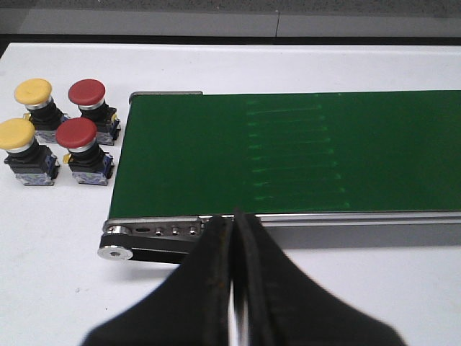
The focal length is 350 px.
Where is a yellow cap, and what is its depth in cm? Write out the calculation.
Pixel: (32, 91)
Endpoints: (14, 91), (50, 91)
Apparent size = 50 - 14 = 36 px
Actual size ≈ 3.7 cm
Distance from the camera = focal length * actual size / apparent size = 350 * 3.7 / 36 = 36.0 cm
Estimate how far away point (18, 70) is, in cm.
51.4
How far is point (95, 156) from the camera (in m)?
0.368
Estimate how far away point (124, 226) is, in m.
0.295
